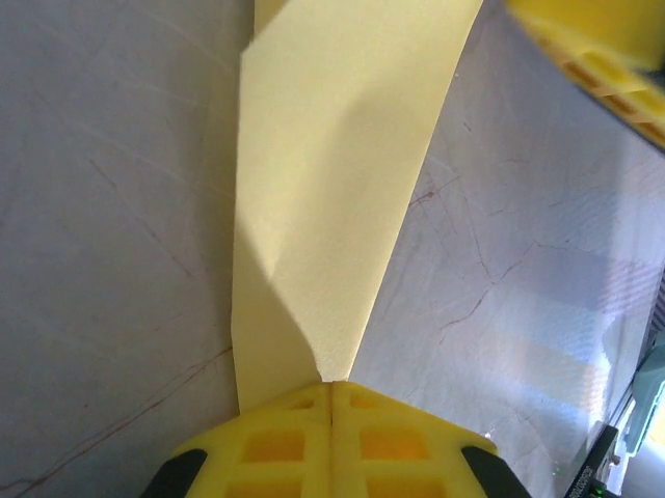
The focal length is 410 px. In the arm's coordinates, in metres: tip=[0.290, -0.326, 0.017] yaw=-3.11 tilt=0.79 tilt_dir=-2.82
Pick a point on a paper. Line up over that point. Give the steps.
Paper: pixel (345, 83)
Where the gripper would land: (322, 400)
Gap right in the picture ≈ 0.002 m
Gap up in the picture ≈ 0.069 m
Picture right, in the arm's axes = (cos(yaw), sin(yaw)) = (cos(-3.11), sin(-3.11)) = (-1.000, -0.032)
Picture up, in the arm's axes = (-sin(yaw), cos(yaw)) = (0.032, -1.000)
Move = gap right * picture right + gap up * picture up = 0.002 * (-1.000, -0.032) + 0.069 * (0.032, -1.000) = (0.000, -0.069) m
Target = tip + move = (0.290, -0.326) + (0.000, -0.069) = (0.290, -0.395) m
Length of the move = sqrt(0.000^2 + (-0.069)^2) = 0.069 m
Lined up before moving (within 0.02 m)? 0.069 >= 0.02, so no
